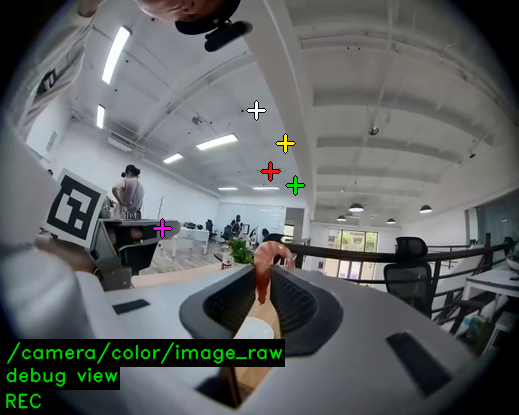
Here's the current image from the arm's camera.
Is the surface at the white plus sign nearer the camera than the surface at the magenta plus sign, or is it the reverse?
surface at the magenta plus sign
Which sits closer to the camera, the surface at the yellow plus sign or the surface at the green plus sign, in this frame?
surface at the yellow plus sign
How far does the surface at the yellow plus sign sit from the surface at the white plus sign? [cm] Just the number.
140
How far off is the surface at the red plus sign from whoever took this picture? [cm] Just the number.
545
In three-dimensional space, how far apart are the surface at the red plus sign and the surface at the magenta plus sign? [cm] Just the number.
558
